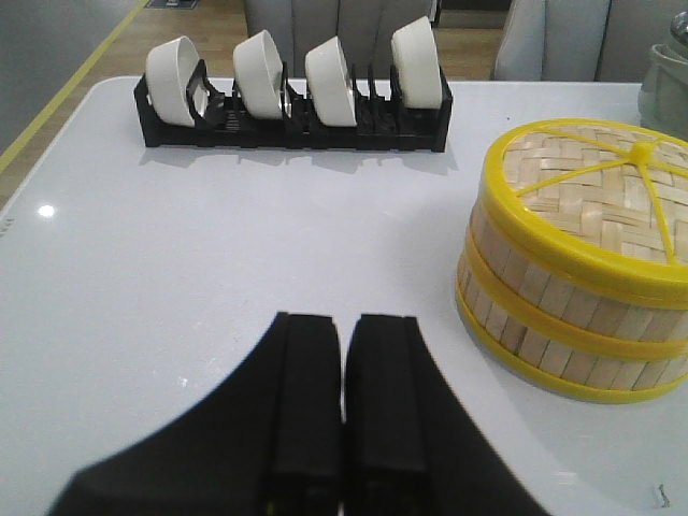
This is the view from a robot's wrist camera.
Range to the black rack located at (291, 113)? (in centimetres) Tell me briefly.

Roughly 71.8 centimetres.

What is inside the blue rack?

The rack is black, not blue, and it holds white dishes.

Which is at less depth: point (531, 302) or point (303, 232)? Tell me briefly.

Point (531, 302), it seems.

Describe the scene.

A black gripper reaches over a white tabletop. At the back, a black rack holds four white dishes on their sides, and on the right is a round woven steamer with yellow trim. Part of a grey object shows at the right edge, and grey chair-like shapes stand behind the table.

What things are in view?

White dishes, black rack, woven steamer, white table, black gripper

How much distance separates the camera from point (366, 271)? (in centimetres) Tell me briefly.

Depth: 53.7 centimetres.

the depth at point (579, 156)? (in centimetres) Tell me briefly.

It's 42.9 centimetres away.

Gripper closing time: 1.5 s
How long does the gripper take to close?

The gripper takes 1.5 s to close.

